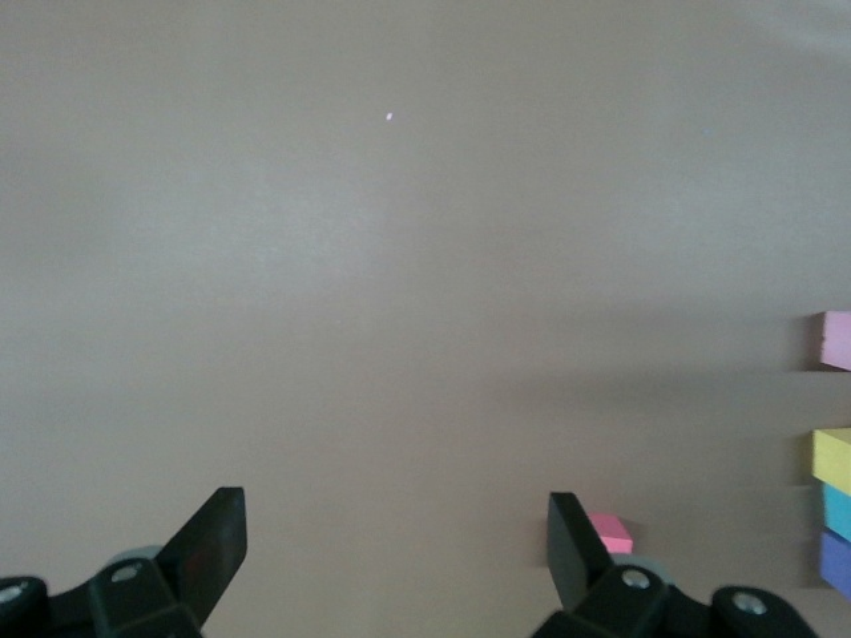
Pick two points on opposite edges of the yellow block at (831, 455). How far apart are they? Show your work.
True size ≈ 6.3 cm
Endpoints: (831, 429), (831, 484)
Size in pixels = 484 - 429 = 55 px
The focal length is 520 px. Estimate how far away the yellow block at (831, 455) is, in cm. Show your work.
Depth = focal length · true size / size in pixels = 520 · 6.3 / 55 = 59.6 cm
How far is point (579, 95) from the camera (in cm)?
58.7
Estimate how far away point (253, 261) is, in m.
0.624
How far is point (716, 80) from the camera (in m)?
0.579
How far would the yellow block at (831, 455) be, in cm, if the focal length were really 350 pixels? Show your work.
Depth = focal length · true size / size in pixels = 350 · 6.3 / 55 = 40.1 cm
